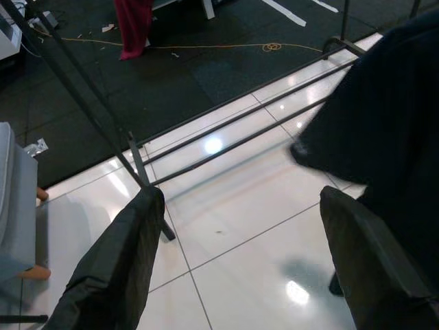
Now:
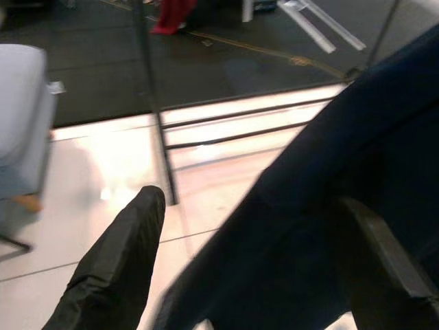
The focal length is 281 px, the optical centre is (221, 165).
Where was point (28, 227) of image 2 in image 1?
[41, 297]
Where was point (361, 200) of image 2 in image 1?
on the gripper
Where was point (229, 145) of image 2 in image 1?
[215, 161]
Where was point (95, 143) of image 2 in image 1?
[87, 193]
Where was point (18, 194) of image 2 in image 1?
[19, 272]
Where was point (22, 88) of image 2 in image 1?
out of view
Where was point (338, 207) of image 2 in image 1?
on the gripper
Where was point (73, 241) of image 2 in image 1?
hidden
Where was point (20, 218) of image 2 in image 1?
[32, 289]
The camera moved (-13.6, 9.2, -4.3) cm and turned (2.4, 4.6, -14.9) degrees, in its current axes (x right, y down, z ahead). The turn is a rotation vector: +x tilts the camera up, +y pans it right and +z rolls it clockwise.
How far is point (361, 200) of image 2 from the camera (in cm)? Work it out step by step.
In image 1: it moves with the camera, so can't triangulate
Depth ~ 9.3 cm
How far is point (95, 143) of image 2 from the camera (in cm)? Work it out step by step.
In image 1: (87, 193)
Lens distortion: small
Without the rotation = (87, 193) rotated by (-2.4, -4.6, 14.9) degrees = (54, 166)
Disparity in x = 54 - 95 = -41 px
Pixels from centre = 54 - 221 = -167 px
Depth = (focal length * move right - pixels from centre * move ahead) / disparity = (281 * (-13.6) - (-167) * (-4.3)) / (-41) = (-3821.6 - 718.1) / (-41) = -4539.7 / (-41) = 110.7 cm
